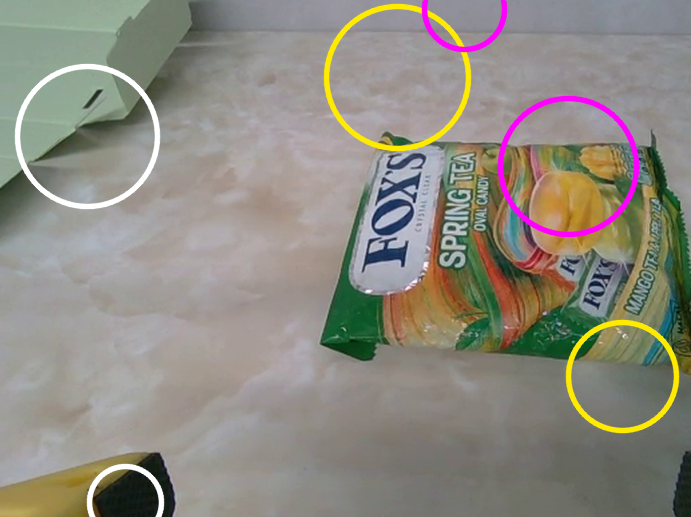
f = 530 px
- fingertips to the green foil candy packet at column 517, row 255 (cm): 13.1
